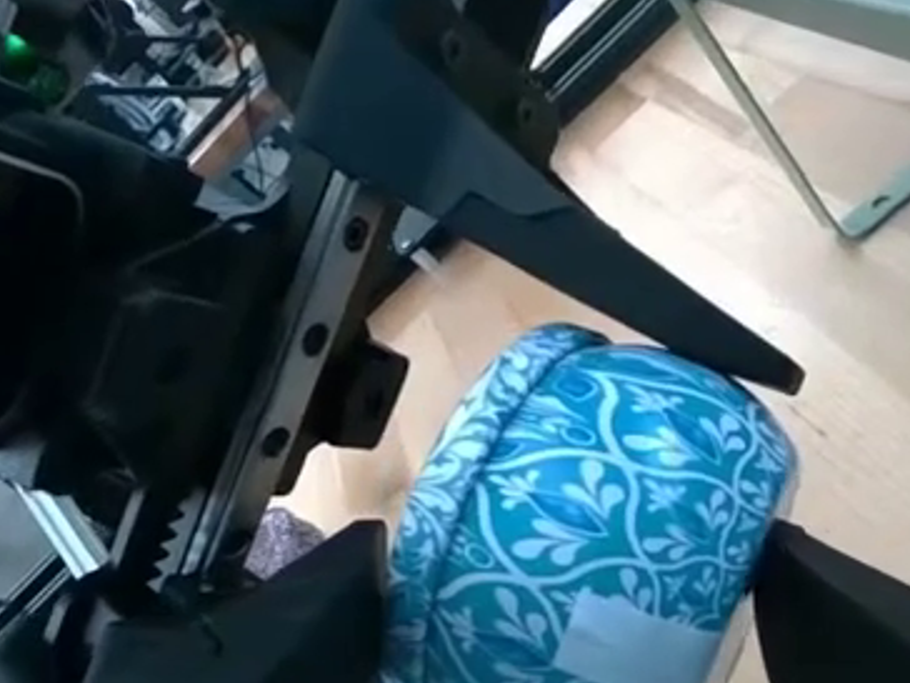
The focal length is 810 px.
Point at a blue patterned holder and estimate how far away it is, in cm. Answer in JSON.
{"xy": [601, 491], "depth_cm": 9.5}
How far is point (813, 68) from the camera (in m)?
0.399
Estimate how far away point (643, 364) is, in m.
0.106
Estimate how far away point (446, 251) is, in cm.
56.2
